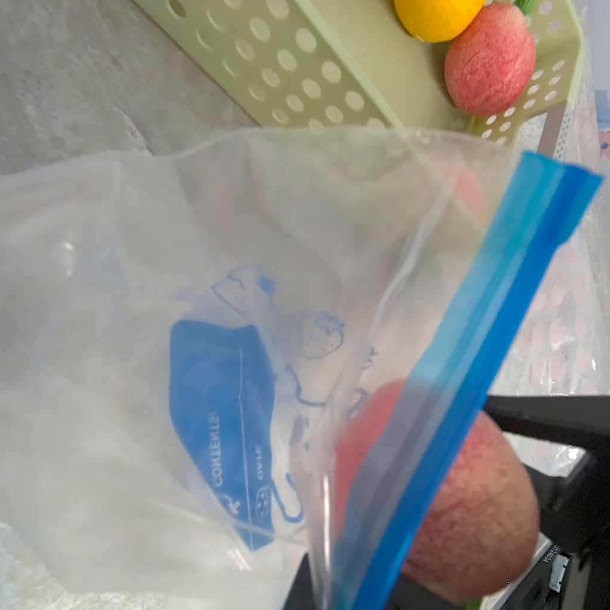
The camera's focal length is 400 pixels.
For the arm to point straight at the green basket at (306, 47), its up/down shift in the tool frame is 0.114m up.
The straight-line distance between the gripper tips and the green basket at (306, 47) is 0.175m.
